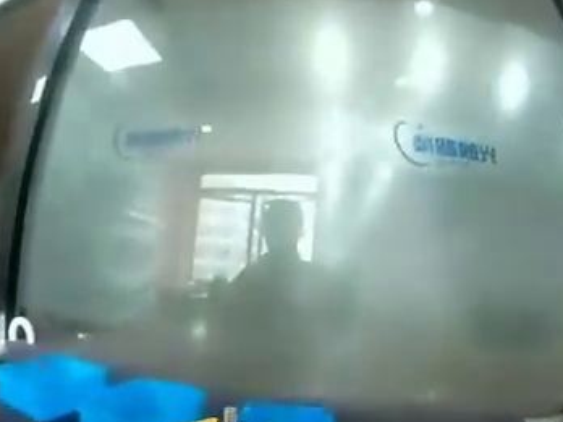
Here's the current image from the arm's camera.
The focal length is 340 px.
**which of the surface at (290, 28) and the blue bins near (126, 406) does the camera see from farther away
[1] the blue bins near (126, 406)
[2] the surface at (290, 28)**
2

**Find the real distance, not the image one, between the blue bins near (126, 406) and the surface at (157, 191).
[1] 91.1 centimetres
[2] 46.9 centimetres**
2

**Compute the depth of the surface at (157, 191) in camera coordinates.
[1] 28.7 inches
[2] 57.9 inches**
1

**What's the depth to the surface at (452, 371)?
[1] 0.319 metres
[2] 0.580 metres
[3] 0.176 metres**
2

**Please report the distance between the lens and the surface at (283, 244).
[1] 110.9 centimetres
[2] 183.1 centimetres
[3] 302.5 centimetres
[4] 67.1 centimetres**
4

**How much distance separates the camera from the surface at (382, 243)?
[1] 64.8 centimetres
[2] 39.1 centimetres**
1

